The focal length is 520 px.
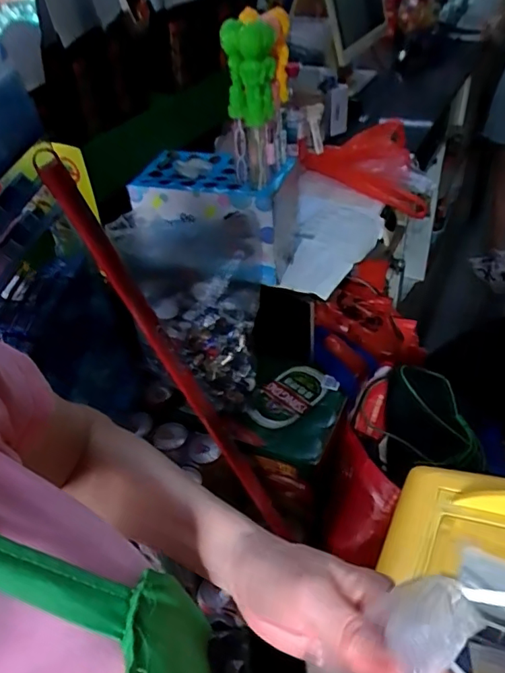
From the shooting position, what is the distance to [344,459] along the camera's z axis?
0.80 metres

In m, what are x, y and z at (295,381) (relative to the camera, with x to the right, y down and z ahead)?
(0.074, 0.078, 0.883)

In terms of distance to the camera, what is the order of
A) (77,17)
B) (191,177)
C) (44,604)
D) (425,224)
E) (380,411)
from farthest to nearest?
(425,224)
(380,411)
(191,177)
(77,17)
(44,604)

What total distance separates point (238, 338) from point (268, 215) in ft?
0.64

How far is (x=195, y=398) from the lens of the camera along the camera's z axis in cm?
60.8

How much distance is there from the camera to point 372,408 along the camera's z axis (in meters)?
0.92

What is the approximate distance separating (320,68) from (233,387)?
0.78 m

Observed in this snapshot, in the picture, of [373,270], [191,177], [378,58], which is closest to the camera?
[191,177]

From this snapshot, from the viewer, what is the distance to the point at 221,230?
2.548 ft

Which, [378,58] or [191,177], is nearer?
[191,177]

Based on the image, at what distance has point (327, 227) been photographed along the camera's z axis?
0.94 m

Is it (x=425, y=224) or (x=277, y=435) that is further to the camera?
(x=425, y=224)

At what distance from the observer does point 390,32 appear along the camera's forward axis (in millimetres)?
1597

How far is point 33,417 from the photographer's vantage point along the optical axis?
29.5cm

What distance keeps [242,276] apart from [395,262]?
24.72 inches

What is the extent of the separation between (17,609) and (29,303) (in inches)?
20.20

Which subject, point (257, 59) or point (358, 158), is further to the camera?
point (358, 158)

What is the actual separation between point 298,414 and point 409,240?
126.3 centimetres

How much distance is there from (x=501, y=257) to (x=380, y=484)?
156.0 centimetres

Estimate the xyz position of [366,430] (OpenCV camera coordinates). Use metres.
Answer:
(0.190, 0.156, 0.857)

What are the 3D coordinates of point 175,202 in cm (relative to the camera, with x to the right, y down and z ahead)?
(-11.6, -20.1, 77.3)

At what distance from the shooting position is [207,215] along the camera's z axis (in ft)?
2.54

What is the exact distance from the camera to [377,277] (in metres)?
1.28
